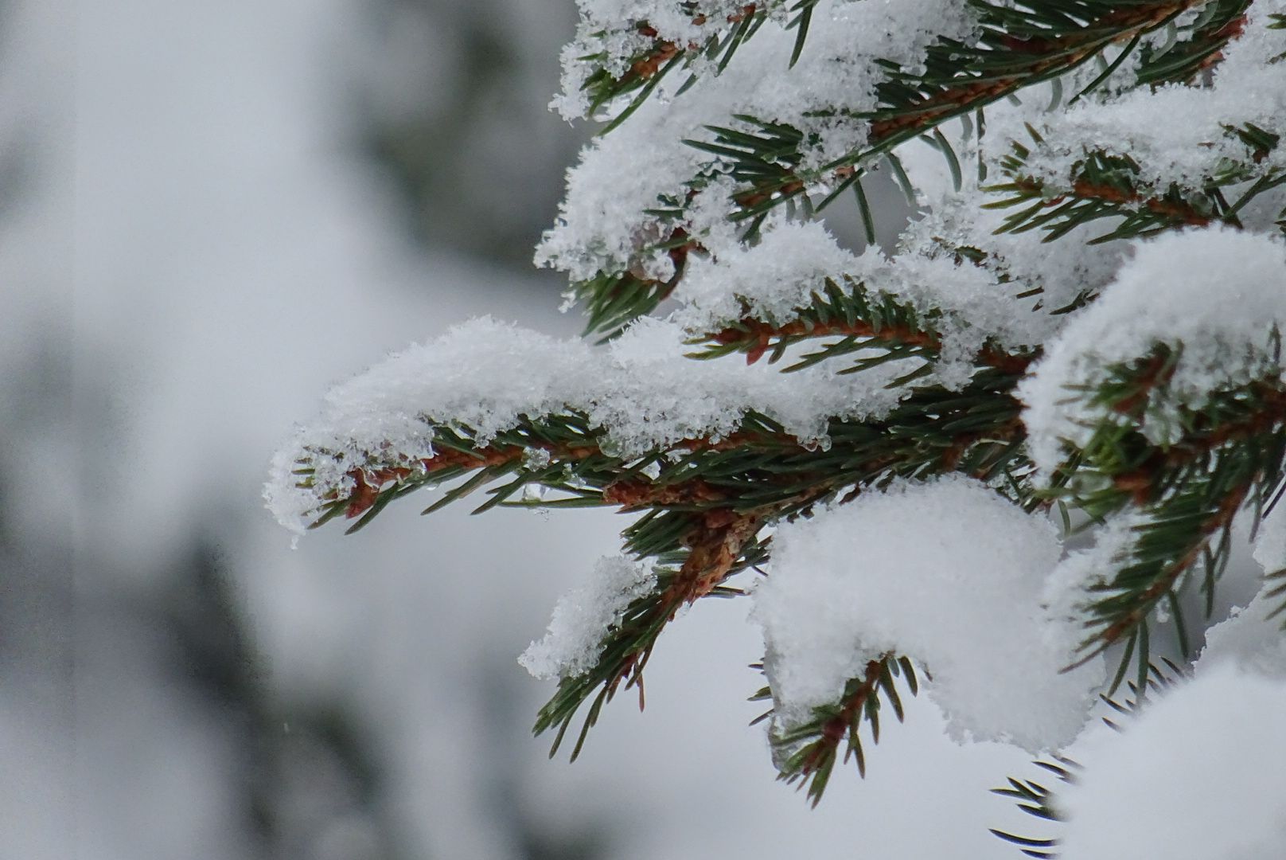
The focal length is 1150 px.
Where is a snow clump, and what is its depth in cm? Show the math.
Location: (926, 609)
Edge pixels: (774, 565), (1101, 663)
Apparent span = √((1101 − 774)² + (663 − 565)²) = 341 px
Real span ≈ 7.5 cm
Depth = focal length × real span ÷ apparent span = 1150 × 7.5 ÷ 341 = 25.3 cm
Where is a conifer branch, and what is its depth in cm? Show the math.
Location: (840, 726)
Edge pixels: (781, 779), (909, 662)
Apparent span = √((909 − 781)² + (779 − 662)²) = 173 px
Real span ≈ 3.8 cm
Depth = focal length × real span ÷ apparent span = 1150 × 3.8 ÷ 173 = 25.3 cm
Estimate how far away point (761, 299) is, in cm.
26.9
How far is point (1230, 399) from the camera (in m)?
0.207
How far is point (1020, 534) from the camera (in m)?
0.255
